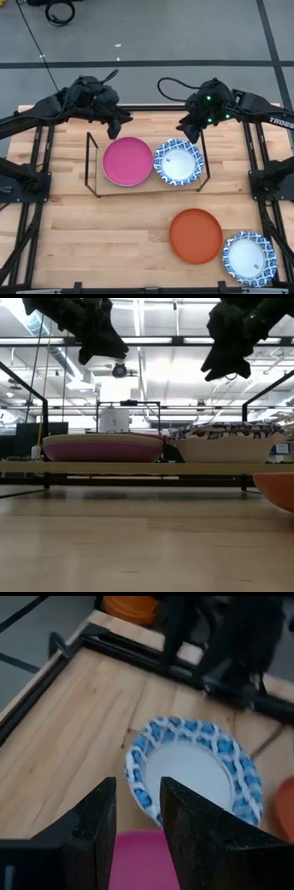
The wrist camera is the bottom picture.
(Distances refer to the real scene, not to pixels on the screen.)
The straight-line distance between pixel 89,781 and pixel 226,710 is 0.374m.
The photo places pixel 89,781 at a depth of 0.415m.
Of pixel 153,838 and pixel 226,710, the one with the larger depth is pixel 226,710.
